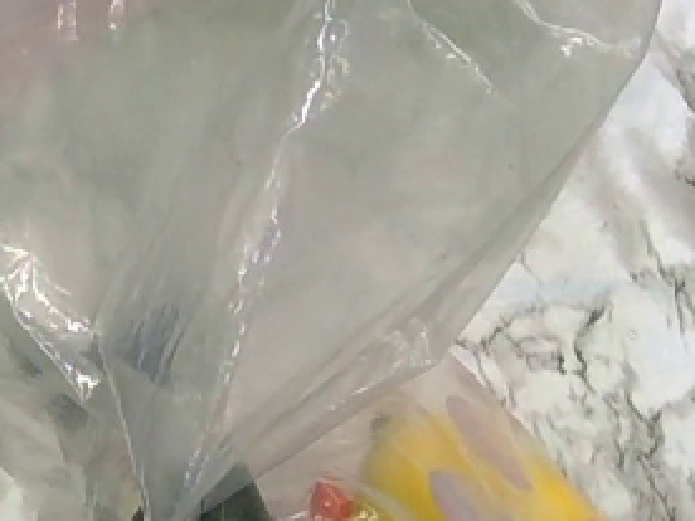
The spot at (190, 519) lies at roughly 115 mm from the camera.
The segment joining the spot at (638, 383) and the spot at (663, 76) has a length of 124 mm.
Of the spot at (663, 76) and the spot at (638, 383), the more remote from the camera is the spot at (663, 76).
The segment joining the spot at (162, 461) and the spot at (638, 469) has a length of 244 mm.
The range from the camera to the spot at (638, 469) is 309 mm.
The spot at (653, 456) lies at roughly 311 mm from the camera.
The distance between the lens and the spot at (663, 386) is 323 mm.
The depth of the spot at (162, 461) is 95 mm.
